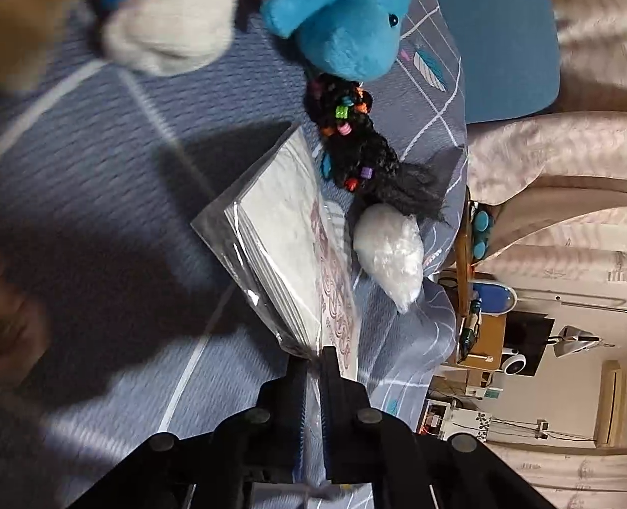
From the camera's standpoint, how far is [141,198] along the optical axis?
8.6 cm

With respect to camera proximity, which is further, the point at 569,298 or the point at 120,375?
the point at 569,298

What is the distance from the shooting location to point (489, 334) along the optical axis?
1.810 meters

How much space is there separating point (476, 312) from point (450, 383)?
0.980m

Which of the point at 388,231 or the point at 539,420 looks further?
the point at 539,420

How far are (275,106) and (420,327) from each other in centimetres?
26.4

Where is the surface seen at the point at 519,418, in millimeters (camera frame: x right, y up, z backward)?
(1874, -1451, -2031)

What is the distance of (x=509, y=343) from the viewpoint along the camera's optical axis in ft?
6.431

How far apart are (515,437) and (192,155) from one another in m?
3.109

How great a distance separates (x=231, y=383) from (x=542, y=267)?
1.476 meters

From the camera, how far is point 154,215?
0.297 ft

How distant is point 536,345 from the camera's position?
183.8 centimetres

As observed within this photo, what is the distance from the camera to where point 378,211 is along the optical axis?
21.9 cm

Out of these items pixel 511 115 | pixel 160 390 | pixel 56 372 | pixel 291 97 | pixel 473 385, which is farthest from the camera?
pixel 473 385

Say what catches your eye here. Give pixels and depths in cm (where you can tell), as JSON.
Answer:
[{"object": "crinkled white bag", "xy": [390, 253]}, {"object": "black beaded hair tie", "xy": [348, 121]}, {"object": "quilted grey bedspread", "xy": [82, 202], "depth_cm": 6.8}, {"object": "fuzzy blue plush toy", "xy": [348, 36], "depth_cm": 12.2}]

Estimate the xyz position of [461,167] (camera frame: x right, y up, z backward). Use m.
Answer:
(0.201, 0.121, -0.377)

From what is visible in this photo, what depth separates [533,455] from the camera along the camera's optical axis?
1.769 meters

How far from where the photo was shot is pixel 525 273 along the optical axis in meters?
1.247
